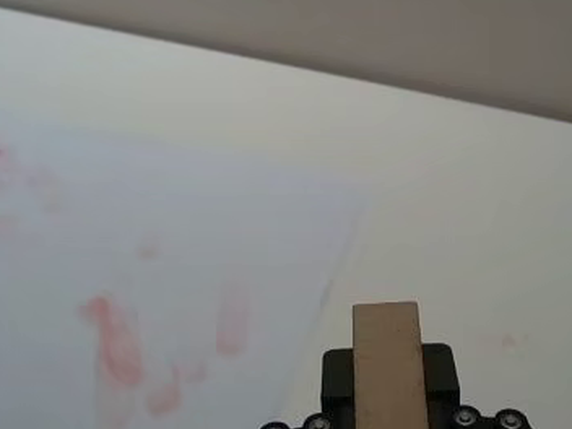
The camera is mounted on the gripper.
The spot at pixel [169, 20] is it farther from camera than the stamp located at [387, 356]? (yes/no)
yes

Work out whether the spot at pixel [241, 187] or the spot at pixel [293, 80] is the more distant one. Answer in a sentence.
The spot at pixel [293, 80] is further away.

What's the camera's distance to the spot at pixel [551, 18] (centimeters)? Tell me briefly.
Depth: 34.9 cm.

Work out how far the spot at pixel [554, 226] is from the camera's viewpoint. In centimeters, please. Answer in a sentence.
It's about 31.3 cm away.

